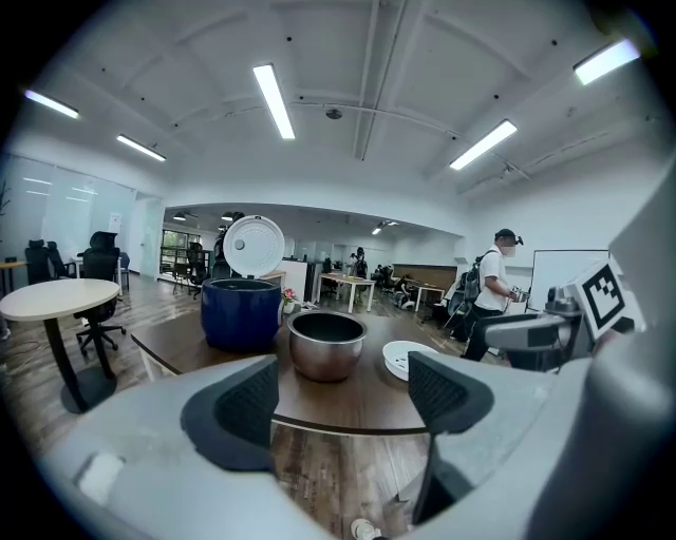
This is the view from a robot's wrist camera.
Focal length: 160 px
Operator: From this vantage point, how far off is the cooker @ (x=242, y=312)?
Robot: It's about 40.2 cm away.
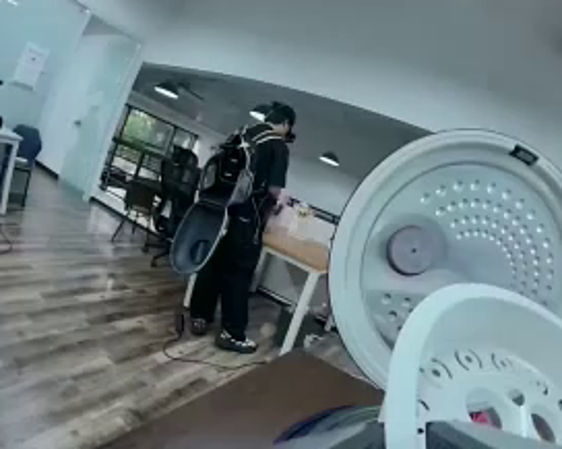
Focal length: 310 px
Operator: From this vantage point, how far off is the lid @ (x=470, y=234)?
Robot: It's about 23.7 cm away.
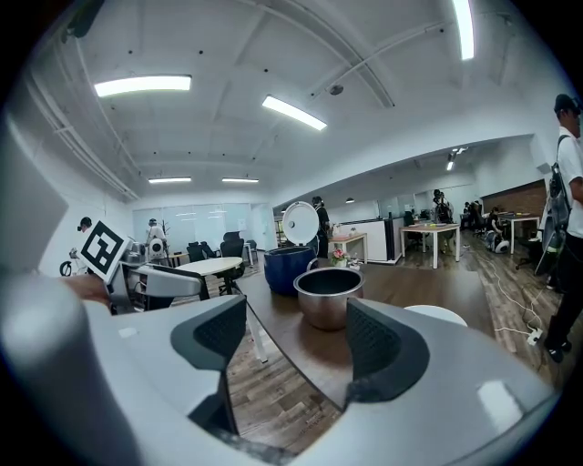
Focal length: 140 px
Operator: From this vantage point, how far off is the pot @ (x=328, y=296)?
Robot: It's about 32.8 cm away.
